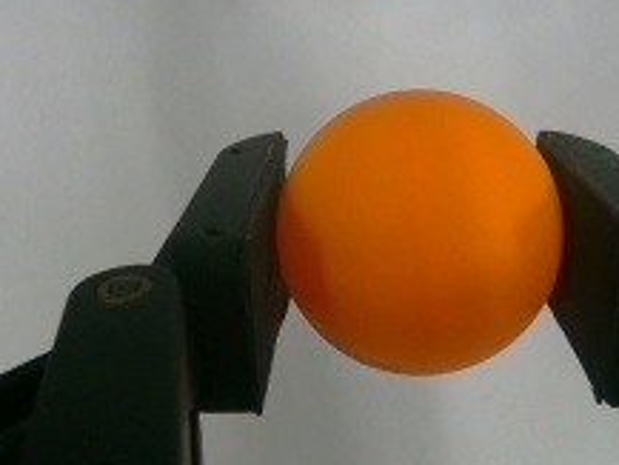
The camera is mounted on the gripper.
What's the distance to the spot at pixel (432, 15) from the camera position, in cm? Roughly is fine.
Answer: About 20 centimeters.
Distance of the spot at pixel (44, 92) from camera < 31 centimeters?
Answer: Yes.
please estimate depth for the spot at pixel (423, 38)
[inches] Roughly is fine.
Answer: About 8 inches.
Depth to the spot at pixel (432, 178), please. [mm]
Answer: About 84 millimeters.
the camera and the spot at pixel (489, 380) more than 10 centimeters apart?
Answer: Yes.
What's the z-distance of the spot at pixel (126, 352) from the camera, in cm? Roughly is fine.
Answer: About 7 centimeters.
